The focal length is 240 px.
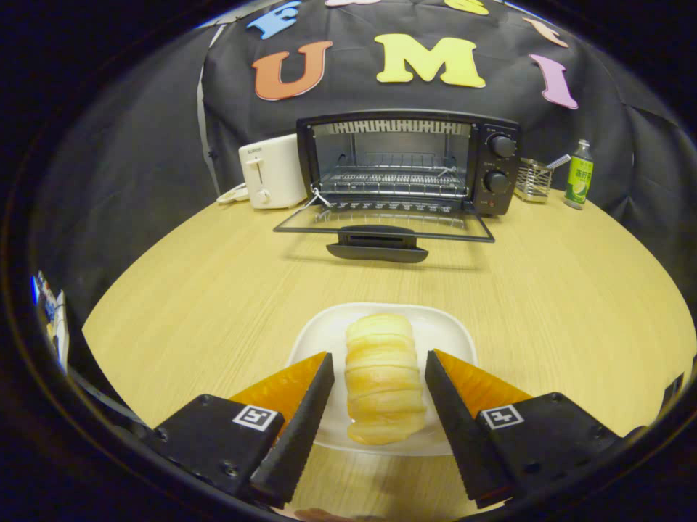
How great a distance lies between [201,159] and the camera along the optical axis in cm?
72.8

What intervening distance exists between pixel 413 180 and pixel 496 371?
0.38 m

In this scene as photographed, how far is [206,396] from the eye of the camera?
70 mm

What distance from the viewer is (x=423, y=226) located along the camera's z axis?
0.32 metres

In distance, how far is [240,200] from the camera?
56.9cm

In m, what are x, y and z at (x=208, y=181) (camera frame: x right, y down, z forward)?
(-0.585, -0.373, 0.804)

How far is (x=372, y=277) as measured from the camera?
0.808ft

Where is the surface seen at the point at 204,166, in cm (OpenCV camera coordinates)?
(-59.5, -43.5, 75.6)

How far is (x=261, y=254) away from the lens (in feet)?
1.06

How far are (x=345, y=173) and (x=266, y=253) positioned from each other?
25.0cm

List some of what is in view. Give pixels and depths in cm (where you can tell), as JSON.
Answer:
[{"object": "small green bottle", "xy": [579, 176]}, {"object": "black toaster oven", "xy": [409, 162], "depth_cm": 48.3}]

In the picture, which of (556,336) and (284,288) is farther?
(284,288)

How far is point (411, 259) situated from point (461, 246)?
0.09 m

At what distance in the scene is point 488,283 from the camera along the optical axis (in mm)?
212

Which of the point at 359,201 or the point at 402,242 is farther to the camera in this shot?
the point at 359,201

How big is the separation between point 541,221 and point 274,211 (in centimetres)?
51.3

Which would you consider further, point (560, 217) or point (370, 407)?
point (560, 217)

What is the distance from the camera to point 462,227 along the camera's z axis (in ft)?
1.02
